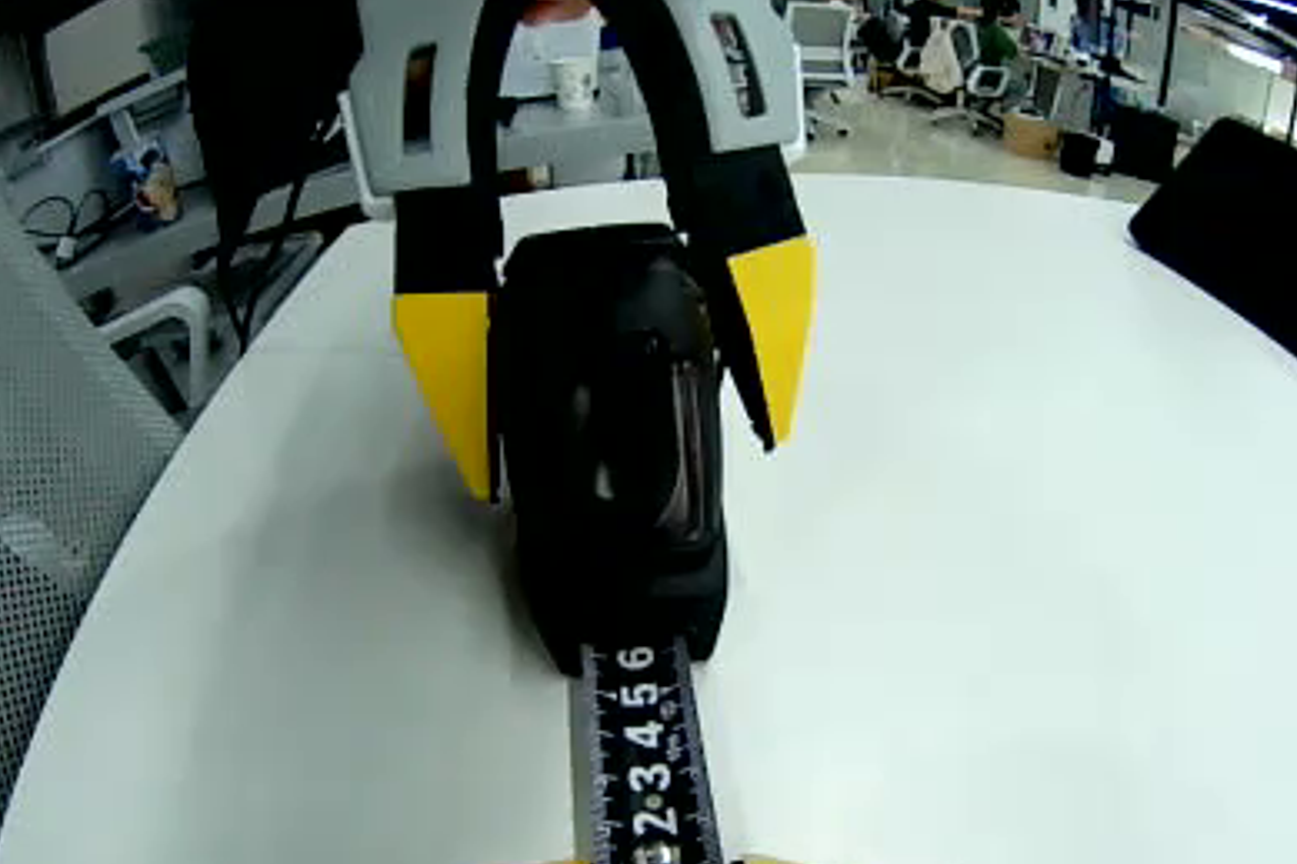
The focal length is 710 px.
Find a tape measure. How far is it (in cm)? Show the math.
Position in the image: (651, 798)
Opposite edges: (588, 802), (708, 788)
Apparent span = √((708 - 588)² + (802 - 788)²) = 121 px
True span ≈ 2.3 cm
Distance = focal length · true span / apparent span = 710 · 2.3 / 121 = 13.5 cm
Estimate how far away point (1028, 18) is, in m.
3.651
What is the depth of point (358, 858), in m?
0.128
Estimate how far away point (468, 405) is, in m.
0.145
